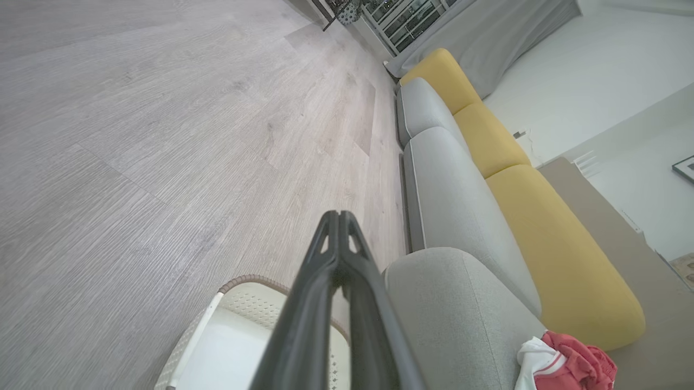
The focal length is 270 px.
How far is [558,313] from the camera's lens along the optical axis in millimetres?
1109

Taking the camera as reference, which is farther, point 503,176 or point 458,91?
point 458,91

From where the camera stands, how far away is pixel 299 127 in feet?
3.46

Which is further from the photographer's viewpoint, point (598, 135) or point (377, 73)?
point (377, 73)

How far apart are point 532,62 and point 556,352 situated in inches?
146.93

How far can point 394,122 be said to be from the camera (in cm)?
225.4

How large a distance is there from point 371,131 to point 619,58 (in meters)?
2.45

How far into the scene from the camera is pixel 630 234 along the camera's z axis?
4.420 ft

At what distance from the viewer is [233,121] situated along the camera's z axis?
0.79m

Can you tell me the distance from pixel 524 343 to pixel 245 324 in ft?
1.87

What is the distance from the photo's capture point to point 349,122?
58.87 inches

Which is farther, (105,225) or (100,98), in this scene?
(100,98)

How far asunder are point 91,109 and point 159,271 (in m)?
0.35

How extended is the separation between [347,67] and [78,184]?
1930mm

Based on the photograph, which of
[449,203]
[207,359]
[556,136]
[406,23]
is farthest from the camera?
[406,23]

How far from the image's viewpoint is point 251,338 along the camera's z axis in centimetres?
46.1

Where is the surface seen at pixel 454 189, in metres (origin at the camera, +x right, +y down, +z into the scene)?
(0.505, 0.013, 1.231)

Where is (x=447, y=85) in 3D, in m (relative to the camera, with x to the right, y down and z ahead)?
(1.077, -1.059, 2.779)

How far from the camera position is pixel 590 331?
40.44 inches

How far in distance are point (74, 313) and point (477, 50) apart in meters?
3.95

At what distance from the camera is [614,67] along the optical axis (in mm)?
2184

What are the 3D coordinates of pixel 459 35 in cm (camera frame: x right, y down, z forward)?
(138.6, -183.2, 317.3)

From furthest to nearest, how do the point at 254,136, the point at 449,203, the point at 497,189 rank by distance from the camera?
the point at 497,189 > the point at 449,203 > the point at 254,136
